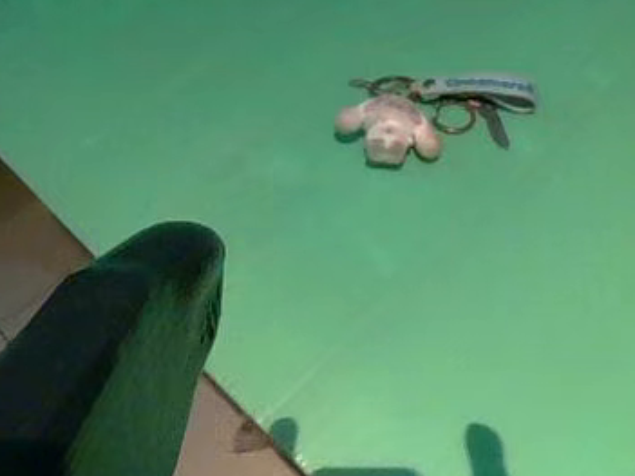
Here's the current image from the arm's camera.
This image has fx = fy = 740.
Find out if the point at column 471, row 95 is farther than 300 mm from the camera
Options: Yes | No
Yes

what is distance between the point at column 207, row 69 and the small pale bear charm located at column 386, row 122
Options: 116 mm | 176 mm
116 mm

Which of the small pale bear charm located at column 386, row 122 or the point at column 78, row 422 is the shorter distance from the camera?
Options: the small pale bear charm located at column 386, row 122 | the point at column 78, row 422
the point at column 78, row 422

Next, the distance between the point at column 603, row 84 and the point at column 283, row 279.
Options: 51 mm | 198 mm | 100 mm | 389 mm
198 mm

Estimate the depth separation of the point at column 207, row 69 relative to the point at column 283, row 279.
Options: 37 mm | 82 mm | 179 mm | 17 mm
82 mm

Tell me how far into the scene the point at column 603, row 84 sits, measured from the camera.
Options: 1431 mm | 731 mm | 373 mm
373 mm

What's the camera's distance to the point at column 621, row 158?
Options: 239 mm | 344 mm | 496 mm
344 mm

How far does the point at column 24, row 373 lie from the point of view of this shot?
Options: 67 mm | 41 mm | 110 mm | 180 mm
67 mm

